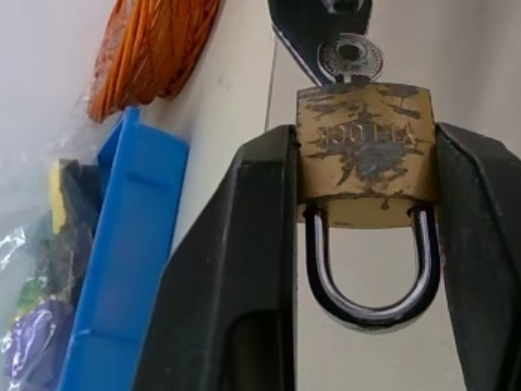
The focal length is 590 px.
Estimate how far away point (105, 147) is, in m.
0.526
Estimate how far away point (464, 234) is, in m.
0.078
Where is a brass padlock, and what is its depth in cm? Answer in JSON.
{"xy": [366, 144], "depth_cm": 9.1}
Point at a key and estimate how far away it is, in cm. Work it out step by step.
Pixel: (351, 56)
Edges: (318, 58), (382, 58)
Size in the image = 382 − 318 = 64 px
Physical size ≈ 1.1 cm
Depth = focal length × physical size / size in the image = 590 × 1.1 / 64 = 10.1 cm
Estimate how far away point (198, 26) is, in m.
0.523
